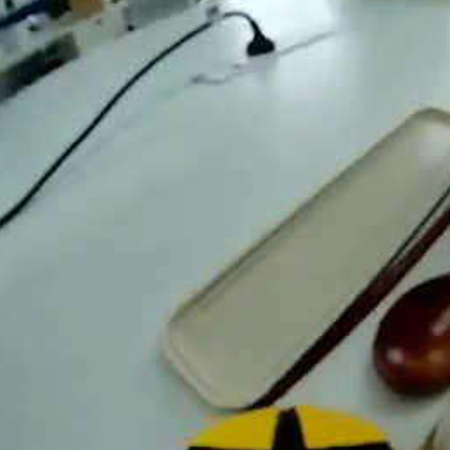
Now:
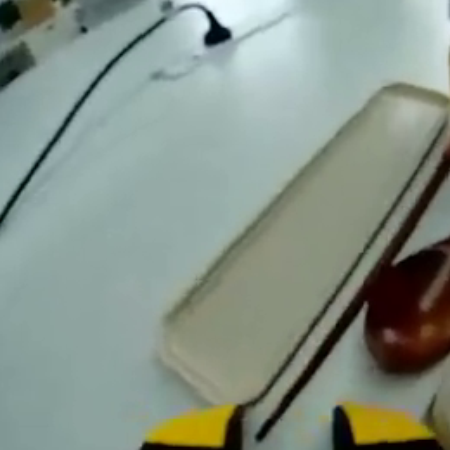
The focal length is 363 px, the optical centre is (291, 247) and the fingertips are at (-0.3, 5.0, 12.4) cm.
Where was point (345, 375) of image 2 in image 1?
[349, 392]
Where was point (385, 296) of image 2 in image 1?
[397, 317]
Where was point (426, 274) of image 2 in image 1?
[443, 299]
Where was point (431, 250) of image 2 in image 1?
out of view
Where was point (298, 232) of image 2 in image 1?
[317, 244]
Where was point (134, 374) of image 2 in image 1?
[135, 370]
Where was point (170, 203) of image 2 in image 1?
[192, 204]
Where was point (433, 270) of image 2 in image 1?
out of view
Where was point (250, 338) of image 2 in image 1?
[254, 344]
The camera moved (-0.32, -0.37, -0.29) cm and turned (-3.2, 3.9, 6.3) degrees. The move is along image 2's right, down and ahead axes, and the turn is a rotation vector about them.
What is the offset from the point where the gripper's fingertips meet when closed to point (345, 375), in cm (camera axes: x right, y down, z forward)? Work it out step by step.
Same point in image 1: (349, 392)
Lens distortion: too large to triangulate
Estimated depth: about 13.0 cm
Right of the camera: about 2.0 cm
Down from the camera: about 4.9 cm
From the fingertips = (right, down, depth) - fingertips = (2.0, 4.9, 13.0) - (-0.3, 5.0, 12.4) = (2.3, -0.1, 0.6) cm
Would the fingertips close on that exact spot? maybe
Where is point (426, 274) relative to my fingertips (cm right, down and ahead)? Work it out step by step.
Same point in image 1: (443, 299)
Lens distortion: too large to triangulate
Estimated depth: about 13.4 cm
Right of the camera: about 5.3 cm
Down from the camera: about 1.1 cm
From the fingertips = (right, down, depth) - fingertips = (5.3, 1.1, 13.4) - (-0.3, 5.0, 12.4) = (5.6, -3.9, 1.0) cm
Would the fingertips close on that exact spot? no
